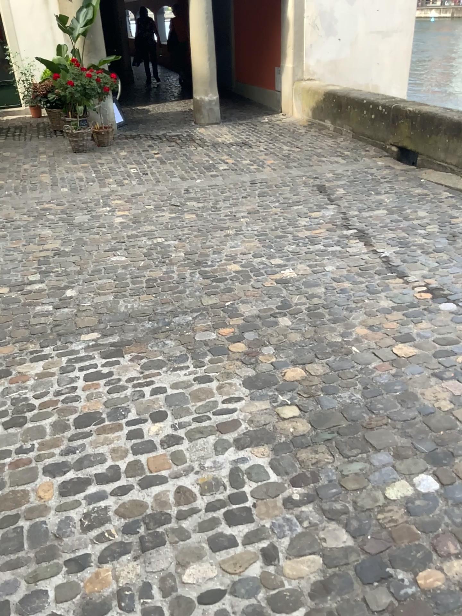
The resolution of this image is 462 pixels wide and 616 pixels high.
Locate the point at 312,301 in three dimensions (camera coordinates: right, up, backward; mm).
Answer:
(510, 3, -3141)

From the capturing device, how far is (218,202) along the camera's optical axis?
193 inches

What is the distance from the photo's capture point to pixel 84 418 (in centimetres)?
221

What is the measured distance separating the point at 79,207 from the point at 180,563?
3856 mm

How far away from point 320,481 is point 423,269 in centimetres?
213

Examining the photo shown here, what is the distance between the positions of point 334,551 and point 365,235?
293 centimetres

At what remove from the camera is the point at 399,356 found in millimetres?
2602

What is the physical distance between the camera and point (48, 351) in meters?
2.68

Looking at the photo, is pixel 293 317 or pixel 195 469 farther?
pixel 293 317

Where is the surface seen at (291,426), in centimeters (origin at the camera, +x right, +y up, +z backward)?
(26, -53, -216)

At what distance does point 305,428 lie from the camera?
215cm

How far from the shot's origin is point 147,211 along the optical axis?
467 cm

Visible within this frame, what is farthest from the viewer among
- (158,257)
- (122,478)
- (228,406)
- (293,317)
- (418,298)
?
(158,257)

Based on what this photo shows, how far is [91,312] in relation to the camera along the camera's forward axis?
304 centimetres

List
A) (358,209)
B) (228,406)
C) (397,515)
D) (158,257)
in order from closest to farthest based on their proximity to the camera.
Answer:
(397,515) < (228,406) < (158,257) < (358,209)

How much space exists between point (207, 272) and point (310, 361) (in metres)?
1.21

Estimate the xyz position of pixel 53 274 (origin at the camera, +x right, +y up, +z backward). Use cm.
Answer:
(-123, 19, -353)

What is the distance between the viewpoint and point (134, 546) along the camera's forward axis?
167 cm

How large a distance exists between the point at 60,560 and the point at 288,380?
4.09ft

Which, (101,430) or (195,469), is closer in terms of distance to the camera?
(195,469)

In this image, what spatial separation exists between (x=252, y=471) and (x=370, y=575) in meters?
0.54

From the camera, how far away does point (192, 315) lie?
300 cm
